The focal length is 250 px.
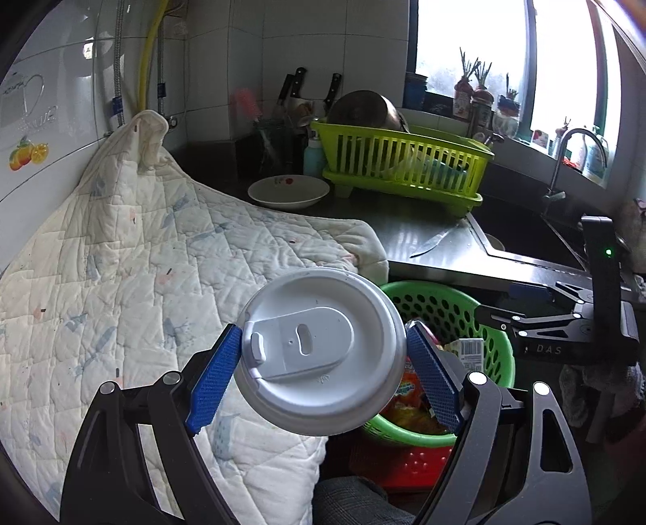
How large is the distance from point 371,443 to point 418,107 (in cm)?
95.2

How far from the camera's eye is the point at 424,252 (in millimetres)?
421

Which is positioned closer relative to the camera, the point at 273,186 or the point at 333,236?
the point at 333,236

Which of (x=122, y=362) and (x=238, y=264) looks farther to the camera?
(x=238, y=264)

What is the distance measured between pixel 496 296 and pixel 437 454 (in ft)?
1.137

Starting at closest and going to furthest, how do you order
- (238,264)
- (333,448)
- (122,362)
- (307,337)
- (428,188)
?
(307,337) → (122,362) → (238,264) → (333,448) → (428,188)

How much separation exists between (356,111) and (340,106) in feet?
0.152

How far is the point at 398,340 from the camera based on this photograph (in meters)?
0.109

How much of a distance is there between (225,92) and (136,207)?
15.95 inches

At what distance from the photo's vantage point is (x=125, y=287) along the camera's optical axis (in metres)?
0.296

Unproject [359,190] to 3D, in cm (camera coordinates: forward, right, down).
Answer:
(63.7, 9.2, -18.8)

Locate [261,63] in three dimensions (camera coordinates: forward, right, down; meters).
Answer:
(0.639, -0.218, -0.680)

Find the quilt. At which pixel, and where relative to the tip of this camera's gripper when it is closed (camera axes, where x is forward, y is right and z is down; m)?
(133,259), offset (0.219, -0.344, -0.038)

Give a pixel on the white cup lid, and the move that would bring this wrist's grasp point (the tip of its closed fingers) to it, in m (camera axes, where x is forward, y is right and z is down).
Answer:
(320, 349), offset (-0.023, -0.002, 0.005)

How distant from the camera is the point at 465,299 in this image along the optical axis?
14.68 inches

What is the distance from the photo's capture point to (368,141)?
0.482 meters

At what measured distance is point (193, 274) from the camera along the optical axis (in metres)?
0.333

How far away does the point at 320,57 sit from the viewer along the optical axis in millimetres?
613

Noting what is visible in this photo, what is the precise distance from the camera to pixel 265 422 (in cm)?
18.4
